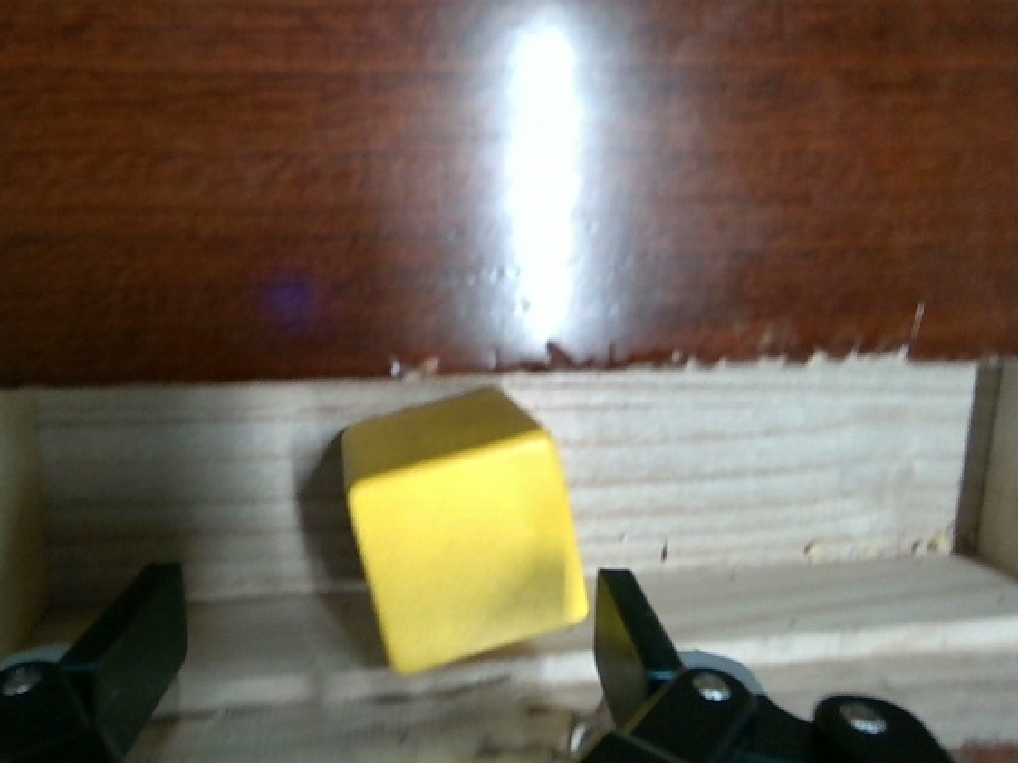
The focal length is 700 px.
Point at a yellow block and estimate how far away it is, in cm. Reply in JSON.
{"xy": [457, 492], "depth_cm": 15.5}
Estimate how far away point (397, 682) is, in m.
0.17
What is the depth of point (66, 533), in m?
0.19
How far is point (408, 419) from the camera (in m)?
0.19
